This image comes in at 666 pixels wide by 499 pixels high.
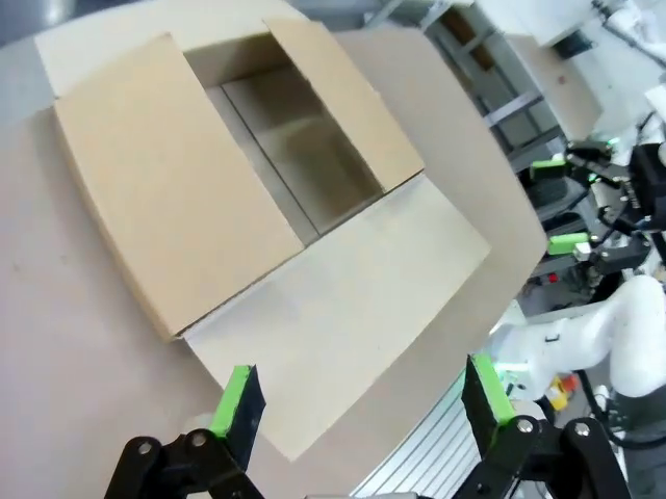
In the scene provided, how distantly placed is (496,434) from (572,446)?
0.94 inches

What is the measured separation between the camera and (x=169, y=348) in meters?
0.37

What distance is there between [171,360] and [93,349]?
8.6 cm

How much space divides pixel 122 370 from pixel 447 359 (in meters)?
0.50

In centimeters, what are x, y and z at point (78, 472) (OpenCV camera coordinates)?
(-24.0, 21.0, 27.0)

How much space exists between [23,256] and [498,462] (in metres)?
0.41

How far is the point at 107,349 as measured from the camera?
13.03 inches

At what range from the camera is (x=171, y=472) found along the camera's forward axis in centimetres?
8.7

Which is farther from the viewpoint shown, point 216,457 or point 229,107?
point 229,107

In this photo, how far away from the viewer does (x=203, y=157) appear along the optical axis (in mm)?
303

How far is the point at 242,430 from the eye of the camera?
0.11m

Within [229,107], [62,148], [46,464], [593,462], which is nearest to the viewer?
[593,462]

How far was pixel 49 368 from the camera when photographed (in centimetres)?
28.5

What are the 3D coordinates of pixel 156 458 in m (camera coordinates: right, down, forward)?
(-0.046, 0.055, 0.086)

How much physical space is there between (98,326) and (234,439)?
303mm

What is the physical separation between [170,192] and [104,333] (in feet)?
0.55

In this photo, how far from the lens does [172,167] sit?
0.963ft

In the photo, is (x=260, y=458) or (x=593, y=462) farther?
(x=260, y=458)

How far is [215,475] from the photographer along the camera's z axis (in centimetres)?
8.2

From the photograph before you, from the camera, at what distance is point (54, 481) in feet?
0.82

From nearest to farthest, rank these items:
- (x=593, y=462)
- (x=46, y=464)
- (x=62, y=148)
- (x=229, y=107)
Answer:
(x=593, y=462)
(x=46, y=464)
(x=62, y=148)
(x=229, y=107)

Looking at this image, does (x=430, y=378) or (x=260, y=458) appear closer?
(x=260, y=458)

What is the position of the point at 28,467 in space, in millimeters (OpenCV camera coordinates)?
(-282, 200, 237)
